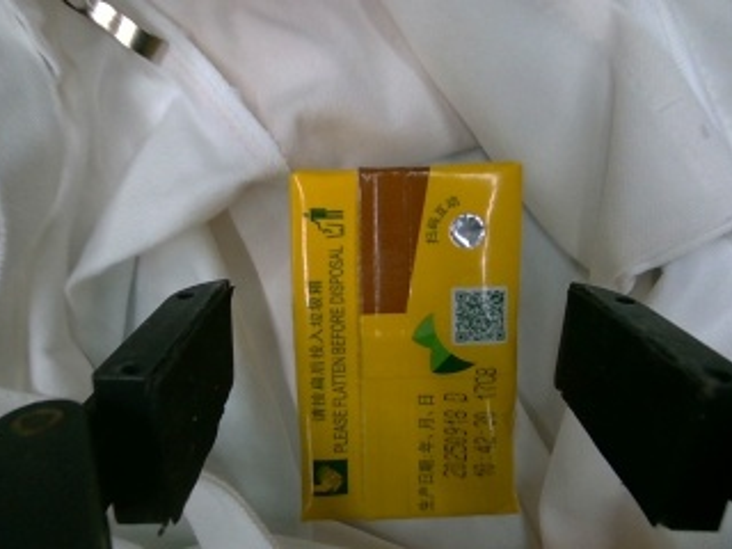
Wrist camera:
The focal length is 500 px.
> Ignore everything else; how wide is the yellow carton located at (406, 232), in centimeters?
3.8 cm
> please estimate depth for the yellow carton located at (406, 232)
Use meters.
0.085 m
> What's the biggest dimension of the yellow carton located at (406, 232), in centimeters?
6.2 cm
